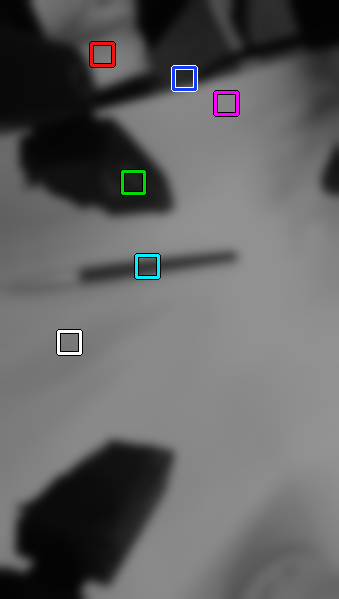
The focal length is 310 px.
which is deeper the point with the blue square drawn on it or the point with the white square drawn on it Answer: The point with the blue square drawn on it
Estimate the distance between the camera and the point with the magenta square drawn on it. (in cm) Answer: 22.9 centimetres
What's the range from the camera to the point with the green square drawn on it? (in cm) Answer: 7.6 centimetres
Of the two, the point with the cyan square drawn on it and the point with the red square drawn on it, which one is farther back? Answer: The point with the red square drawn on it
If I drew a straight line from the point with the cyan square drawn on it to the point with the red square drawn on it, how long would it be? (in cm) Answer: 24.2 centimetres
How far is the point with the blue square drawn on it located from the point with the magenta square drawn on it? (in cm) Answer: 108.6 centimetres
